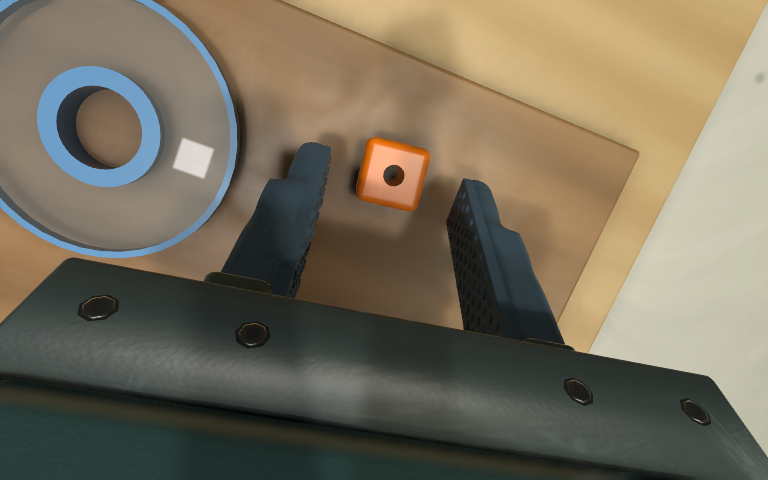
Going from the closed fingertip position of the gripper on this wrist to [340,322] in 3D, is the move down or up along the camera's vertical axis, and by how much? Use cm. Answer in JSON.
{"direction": "down", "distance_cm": 3.2}

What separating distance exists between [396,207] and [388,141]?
0.024 metres

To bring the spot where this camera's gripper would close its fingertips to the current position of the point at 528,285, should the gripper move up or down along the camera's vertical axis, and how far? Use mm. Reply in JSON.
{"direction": "down", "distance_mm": 31}

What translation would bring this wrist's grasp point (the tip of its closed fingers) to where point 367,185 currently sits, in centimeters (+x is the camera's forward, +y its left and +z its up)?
(0.0, 0.9, 0.0)

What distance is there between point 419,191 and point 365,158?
23 mm

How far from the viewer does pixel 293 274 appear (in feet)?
0.300

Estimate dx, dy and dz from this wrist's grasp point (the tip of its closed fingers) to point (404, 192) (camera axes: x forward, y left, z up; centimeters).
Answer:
(0.2, -0.5, -0.2)

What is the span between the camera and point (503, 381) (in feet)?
0.207

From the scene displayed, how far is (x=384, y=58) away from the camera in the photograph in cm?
16.5

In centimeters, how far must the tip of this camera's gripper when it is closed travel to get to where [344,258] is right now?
4.6

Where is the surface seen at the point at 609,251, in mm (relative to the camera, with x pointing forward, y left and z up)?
(199, -108, -5)

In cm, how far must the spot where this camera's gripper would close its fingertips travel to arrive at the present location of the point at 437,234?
4.1

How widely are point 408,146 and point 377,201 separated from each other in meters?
0.023

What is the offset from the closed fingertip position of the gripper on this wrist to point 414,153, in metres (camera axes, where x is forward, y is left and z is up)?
(-0.001, -0.008, 0.012)

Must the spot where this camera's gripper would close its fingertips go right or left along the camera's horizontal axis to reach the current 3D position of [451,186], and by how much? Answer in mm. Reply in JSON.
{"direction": "right", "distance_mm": 26}

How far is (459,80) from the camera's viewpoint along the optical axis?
0.169m

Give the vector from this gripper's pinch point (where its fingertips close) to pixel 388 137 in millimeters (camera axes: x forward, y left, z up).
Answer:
(20, 1, 23)

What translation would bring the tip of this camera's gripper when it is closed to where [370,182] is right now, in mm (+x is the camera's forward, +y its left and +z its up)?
(0, 8, 1)

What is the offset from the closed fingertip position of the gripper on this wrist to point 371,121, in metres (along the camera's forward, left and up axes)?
(0.018, 0.008, 0.029)

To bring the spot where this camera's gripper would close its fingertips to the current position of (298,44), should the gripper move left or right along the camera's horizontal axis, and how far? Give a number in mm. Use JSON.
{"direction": "left", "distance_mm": 36}
